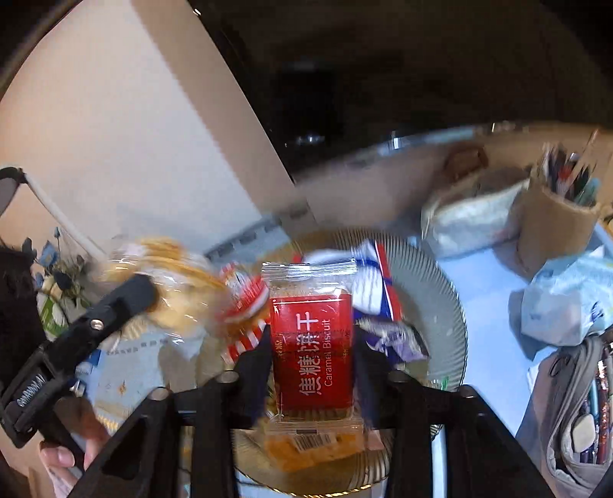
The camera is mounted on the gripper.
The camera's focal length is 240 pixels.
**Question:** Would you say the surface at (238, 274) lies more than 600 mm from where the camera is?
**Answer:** no

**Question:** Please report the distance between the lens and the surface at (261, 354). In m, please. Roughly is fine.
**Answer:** 0.09 m

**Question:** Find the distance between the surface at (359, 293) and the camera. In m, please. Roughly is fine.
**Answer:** 0.19 m

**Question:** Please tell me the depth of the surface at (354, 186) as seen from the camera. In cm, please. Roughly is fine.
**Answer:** 31 cm

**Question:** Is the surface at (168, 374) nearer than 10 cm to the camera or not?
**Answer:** no

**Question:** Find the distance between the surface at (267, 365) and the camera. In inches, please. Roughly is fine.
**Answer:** 3 in

